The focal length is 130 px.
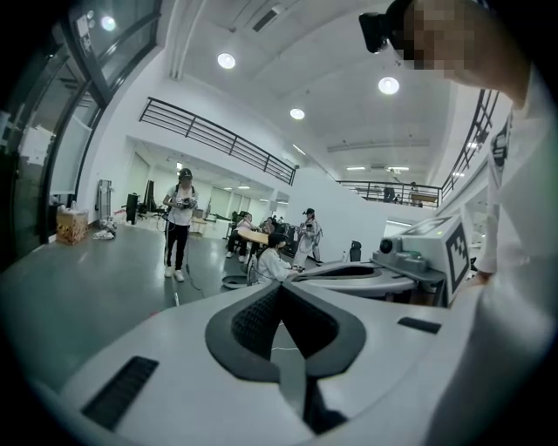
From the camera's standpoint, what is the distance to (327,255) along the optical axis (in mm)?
4470

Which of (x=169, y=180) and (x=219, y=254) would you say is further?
(x=169, y=180)

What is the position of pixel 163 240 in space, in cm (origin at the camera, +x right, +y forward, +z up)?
(-296.0, 268.9, -50.7)

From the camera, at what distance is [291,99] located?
4.408m

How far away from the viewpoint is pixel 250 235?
8.467 ft

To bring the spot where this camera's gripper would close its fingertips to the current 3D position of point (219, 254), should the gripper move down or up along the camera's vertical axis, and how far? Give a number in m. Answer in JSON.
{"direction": "down", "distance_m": 0.814}

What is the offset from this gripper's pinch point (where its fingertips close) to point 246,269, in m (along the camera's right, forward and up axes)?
(-0.738, 2.606, -1.006)

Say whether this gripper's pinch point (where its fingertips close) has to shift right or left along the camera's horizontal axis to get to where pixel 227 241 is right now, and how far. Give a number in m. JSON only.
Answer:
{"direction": "left", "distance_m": 1.939}

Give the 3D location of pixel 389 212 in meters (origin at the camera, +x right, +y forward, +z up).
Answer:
(4.478, 4.481, 0.365)

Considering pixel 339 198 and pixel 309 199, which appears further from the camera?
pixel 309 199

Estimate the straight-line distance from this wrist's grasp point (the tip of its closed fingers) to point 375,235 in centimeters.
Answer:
458.1

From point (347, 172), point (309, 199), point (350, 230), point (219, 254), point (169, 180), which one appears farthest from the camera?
point (347, 172)

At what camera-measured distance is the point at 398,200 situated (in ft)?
14.931

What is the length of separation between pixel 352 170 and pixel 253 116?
7.457 m

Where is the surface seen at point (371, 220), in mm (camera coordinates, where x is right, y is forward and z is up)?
(2929, 3702, 6)

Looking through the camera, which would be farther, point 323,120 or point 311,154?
point 311,154

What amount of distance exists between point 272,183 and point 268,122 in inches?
114.93

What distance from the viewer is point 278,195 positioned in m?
6.401

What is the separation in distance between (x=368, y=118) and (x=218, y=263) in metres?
7.736

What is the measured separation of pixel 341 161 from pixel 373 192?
414.4 centimetres

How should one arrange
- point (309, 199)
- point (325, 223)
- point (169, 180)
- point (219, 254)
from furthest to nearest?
point (169, 180), point (309, 199), point (325, 223), point (219, 254)

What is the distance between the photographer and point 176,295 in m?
1.216

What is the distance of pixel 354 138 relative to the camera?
594.5 centimetres

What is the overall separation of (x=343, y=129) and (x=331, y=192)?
392.5cm

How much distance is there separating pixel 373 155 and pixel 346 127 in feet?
8.784

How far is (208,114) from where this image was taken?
343.3cm

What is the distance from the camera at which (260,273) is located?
1770mm
